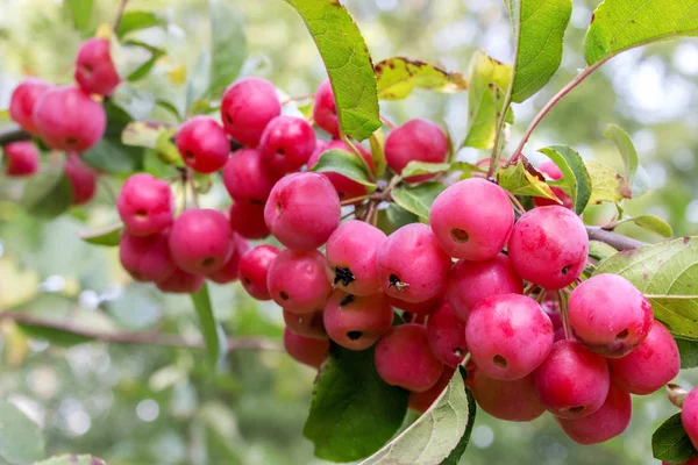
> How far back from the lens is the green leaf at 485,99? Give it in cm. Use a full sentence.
Measured from the camera, the green leaf at 485,99 is 35.7cm away.
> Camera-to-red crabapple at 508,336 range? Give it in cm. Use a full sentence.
The range from the camera to the red crabapple at 508,336 is 27.7cm.
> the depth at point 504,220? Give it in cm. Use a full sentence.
Point 504,220 is at a depth of 28.8cm.
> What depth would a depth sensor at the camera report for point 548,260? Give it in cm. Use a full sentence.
Point 548,260 appears at a camera distance of 28.3cm.
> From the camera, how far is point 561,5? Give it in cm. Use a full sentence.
Point 561,5 has a depth from the camera of 30.4cm.
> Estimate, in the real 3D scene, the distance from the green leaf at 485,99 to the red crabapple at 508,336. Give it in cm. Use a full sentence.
The segment joining the green leaf at 485,99 and the red crabapple at 508,336 has a length of 10.9cm.
